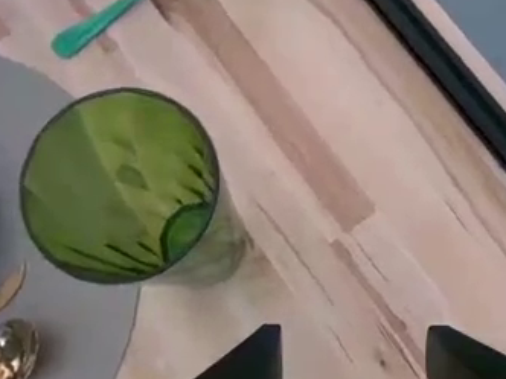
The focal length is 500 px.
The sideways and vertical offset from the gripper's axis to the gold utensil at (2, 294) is 24.8 cm left and 9.7 cm down.
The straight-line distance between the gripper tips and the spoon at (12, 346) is 32.6 cm.
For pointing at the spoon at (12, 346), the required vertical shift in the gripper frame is down.
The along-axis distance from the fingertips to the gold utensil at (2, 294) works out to 24.6 cm.
